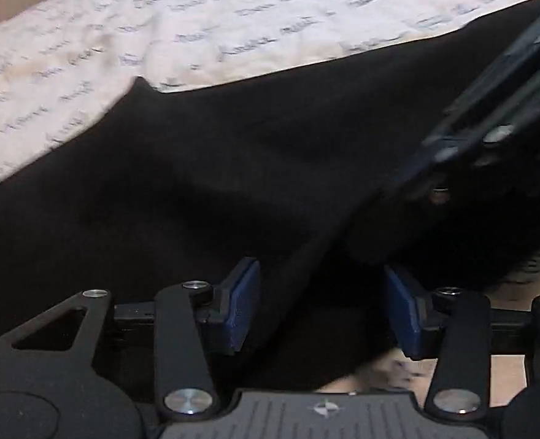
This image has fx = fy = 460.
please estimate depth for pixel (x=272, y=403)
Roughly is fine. 66 mm
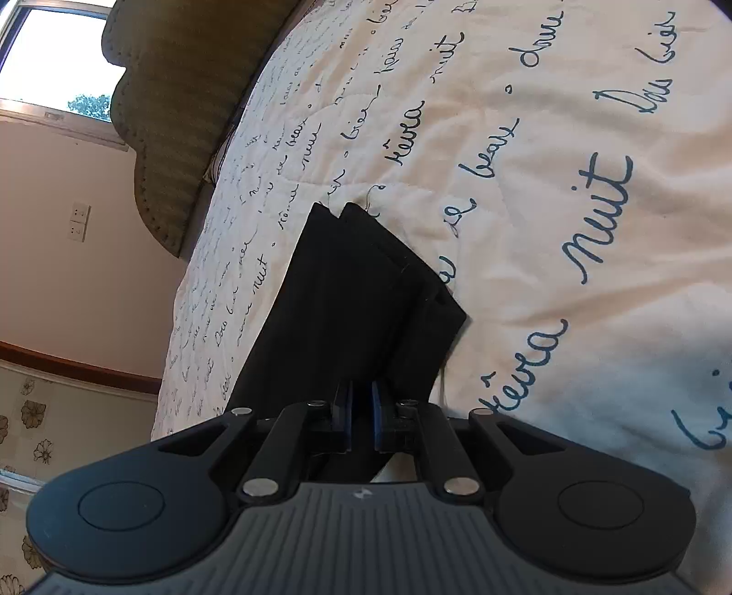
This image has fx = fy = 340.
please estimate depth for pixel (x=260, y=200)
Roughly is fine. 353 mm
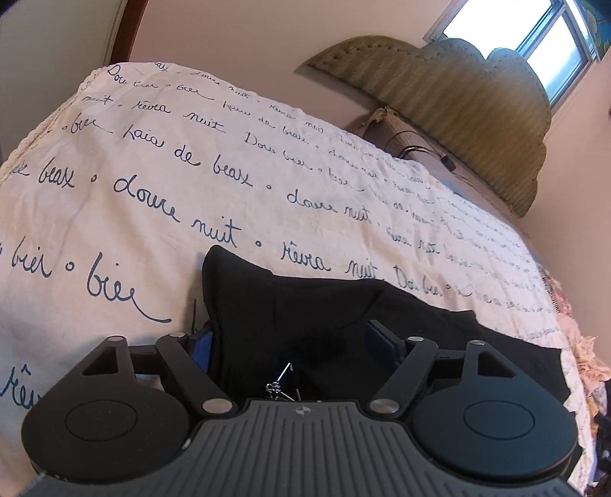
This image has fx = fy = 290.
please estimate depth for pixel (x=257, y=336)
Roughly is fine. 137 mm
